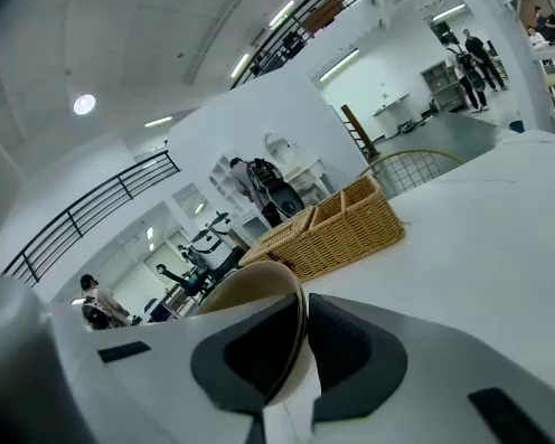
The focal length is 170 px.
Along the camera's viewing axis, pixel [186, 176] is 15 feet out.
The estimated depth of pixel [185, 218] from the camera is 15 feet.
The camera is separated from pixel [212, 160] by 12 feet.
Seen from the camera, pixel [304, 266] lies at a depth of 1 foot.
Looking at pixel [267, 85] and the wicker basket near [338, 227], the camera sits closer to the wicker basket near [338, 227].
